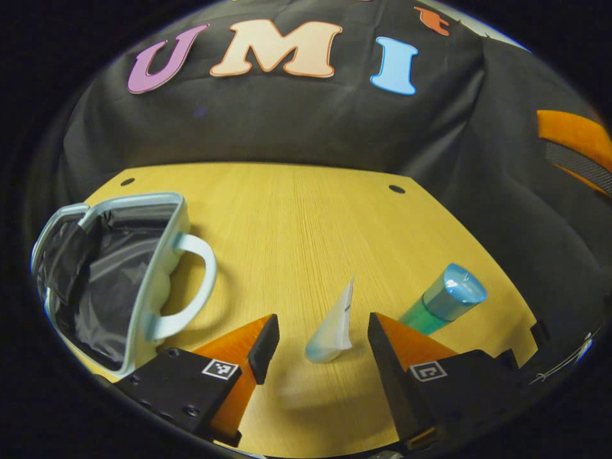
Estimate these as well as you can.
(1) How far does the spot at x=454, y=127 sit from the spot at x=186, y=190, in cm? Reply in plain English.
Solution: Going straight from the spot at x=186, y=190 to the spot at x=454, y=127 covers 95.4 cm.
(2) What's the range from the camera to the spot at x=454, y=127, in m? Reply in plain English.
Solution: The distance from the camera to the spot at x=454, y=127 is 0.554 m.
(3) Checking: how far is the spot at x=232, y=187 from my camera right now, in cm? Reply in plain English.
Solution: The range from the camera to the spot at x=232, y=187 is 46.9 cm.
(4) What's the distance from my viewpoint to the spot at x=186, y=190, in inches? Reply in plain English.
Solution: The distance between the lens and the spot at x=186, y=190 is 17.3 in.
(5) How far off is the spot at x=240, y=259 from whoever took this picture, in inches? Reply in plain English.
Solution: The spot at x=240, y=259 is at a depth of 11.3 in.
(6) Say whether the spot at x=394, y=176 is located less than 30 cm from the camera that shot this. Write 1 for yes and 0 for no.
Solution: 0
